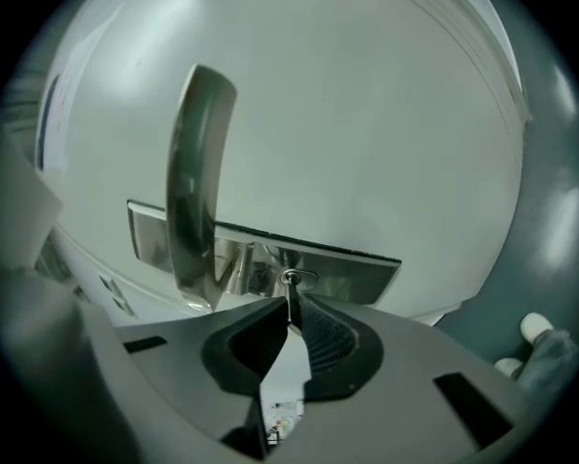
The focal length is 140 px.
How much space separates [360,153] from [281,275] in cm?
14.6

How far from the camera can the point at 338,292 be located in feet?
0.530

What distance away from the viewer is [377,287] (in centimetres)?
17.1

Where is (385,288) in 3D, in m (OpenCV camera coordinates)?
(0.143, 0.085, 0.178)

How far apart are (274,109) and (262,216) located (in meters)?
0.096

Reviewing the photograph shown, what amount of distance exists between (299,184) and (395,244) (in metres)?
0.140

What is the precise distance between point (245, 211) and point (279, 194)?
3.5 centimetres

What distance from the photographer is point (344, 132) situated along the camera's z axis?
105mm

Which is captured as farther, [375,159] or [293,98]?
[375,159]

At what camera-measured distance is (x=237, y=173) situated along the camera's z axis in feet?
0.377

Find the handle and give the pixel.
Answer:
(193, 177)

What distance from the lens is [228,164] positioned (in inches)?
4.38

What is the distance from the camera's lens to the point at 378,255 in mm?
155

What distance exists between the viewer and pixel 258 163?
113 millimetres

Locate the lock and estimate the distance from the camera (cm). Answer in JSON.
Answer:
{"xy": [291, 276], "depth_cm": 14.7}

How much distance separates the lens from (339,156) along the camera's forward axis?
0.113 meters

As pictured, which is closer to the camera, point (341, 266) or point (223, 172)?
point (223, 172)

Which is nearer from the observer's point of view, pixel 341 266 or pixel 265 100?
pixel 265 100

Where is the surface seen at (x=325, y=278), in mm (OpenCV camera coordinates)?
(40, 52, 151)
